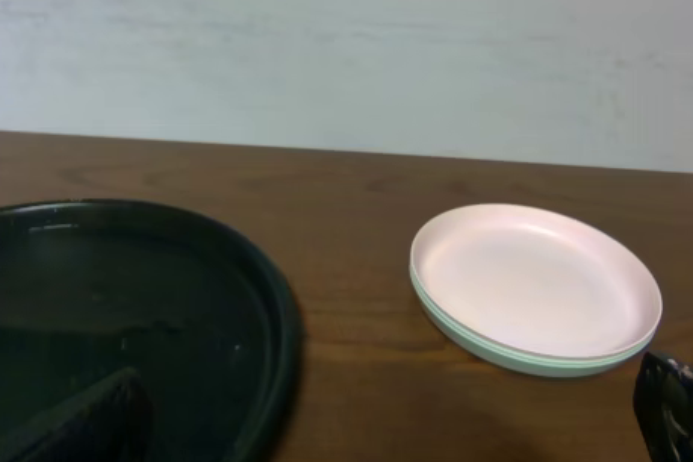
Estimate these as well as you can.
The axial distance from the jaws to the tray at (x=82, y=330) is 7.4 inches.
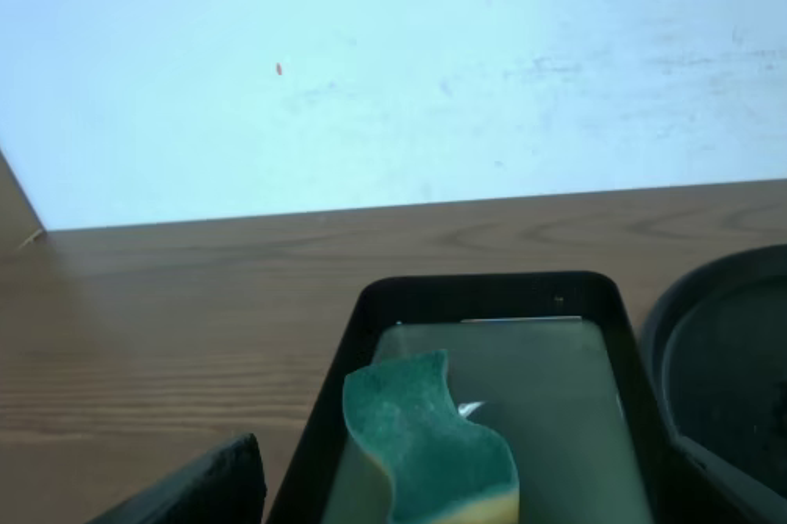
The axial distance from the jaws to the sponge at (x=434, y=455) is 4.8 inches.
